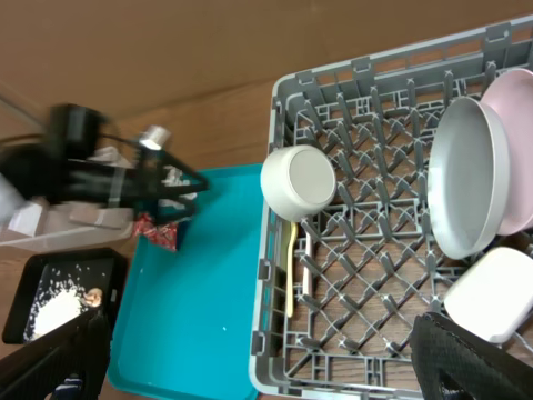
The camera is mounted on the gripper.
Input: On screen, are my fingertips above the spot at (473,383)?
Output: yes
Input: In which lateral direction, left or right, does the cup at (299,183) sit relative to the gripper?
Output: right
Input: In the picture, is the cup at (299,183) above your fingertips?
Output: yes
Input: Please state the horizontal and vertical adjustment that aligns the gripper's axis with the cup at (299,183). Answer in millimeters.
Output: 52 mm to the right / 121 mm down
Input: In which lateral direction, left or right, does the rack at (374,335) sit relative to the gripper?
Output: right
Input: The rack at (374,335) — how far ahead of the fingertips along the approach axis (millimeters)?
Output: 293 mm
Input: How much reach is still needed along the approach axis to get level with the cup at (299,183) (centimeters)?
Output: 39.9 cm
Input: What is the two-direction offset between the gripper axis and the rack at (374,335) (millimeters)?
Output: 152 mm to the right / 298 mm down
